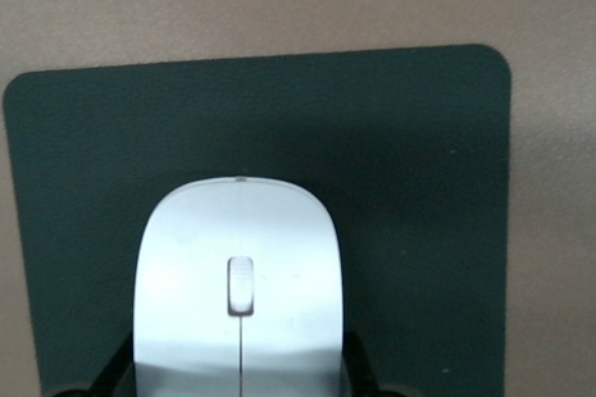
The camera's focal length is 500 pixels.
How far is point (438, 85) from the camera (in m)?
0.151
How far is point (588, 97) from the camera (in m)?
0.149
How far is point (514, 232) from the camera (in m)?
0.157
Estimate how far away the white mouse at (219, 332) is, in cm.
13.0
